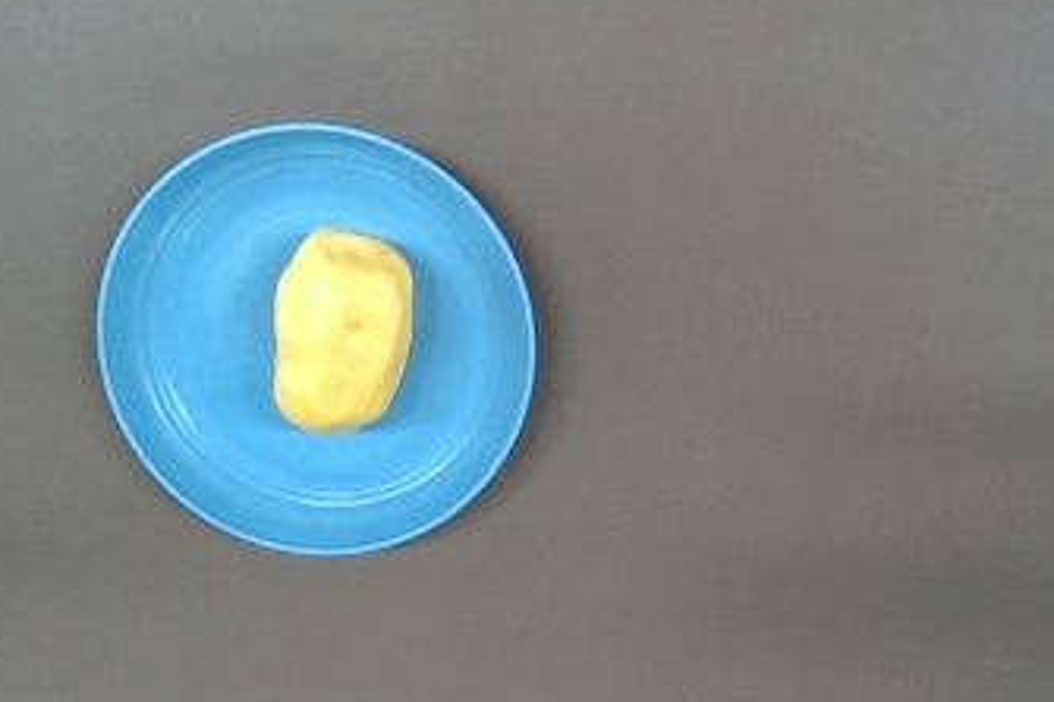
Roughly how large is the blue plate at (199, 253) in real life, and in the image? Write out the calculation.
Real span ≈ 19.9 cm
Edge pixels: (99, 338), (533, 338)
Span in pixels = 533 - 99 = 434 px
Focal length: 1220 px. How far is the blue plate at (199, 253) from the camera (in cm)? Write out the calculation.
Distance from the camera = focal length · real span / span in pixels = 1220 · 19.9 / 434 = 55.9 cm
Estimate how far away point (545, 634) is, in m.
0.61
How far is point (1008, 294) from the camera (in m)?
0.57
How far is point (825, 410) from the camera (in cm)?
58.5
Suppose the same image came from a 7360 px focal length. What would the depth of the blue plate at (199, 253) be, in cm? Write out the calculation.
Distance from the camera = focal length · real span / span in pixels = 7360 · 19.9 / 434 = 337.5 cm
